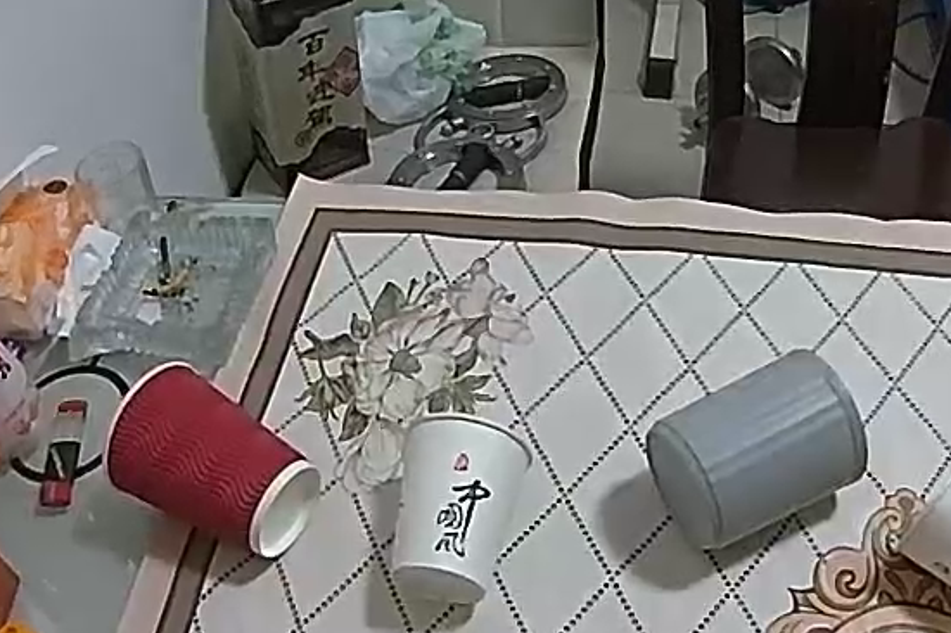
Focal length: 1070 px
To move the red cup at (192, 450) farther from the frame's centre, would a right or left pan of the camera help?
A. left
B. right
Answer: B. right
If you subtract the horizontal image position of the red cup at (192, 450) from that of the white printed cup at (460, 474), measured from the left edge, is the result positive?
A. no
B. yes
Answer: B. yes
